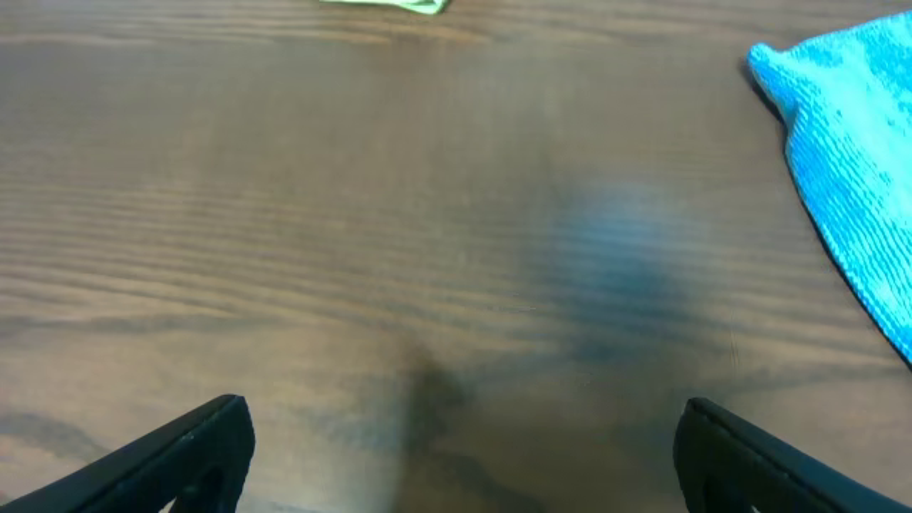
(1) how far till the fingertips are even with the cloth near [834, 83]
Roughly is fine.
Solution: 16cm from the fingertips.
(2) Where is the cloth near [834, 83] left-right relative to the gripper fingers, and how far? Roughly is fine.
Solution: Looks like 18cm right.
